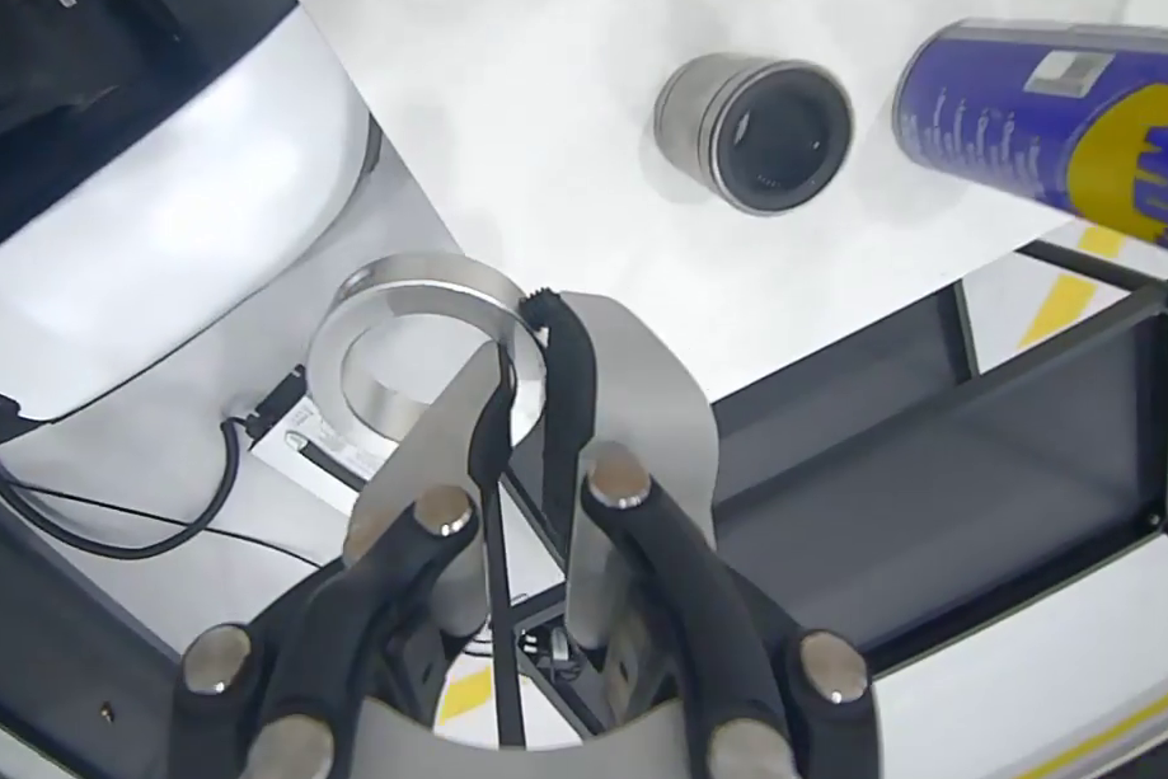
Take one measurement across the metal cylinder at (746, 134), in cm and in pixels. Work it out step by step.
Real size ≈ 4.8 cm
Edges: (710, 189), (796, 61)
Apparent size = √((796 − 710)² + (189 − 61)²) = 154 px
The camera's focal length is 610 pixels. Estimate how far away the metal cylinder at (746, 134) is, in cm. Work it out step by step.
Distance from the camera = focal length × real size ÷ apparent size = 610 × 4.8 ÷ 154 = 19.0 cm
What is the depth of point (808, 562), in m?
0.679
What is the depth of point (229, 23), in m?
0.524
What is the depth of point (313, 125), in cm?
50.7
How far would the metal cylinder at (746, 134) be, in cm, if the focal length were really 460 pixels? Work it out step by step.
Distance from the camera = focal length × real size ÷ apparent size = 460 × 4.8 ÷ 154 = 14.3 cm
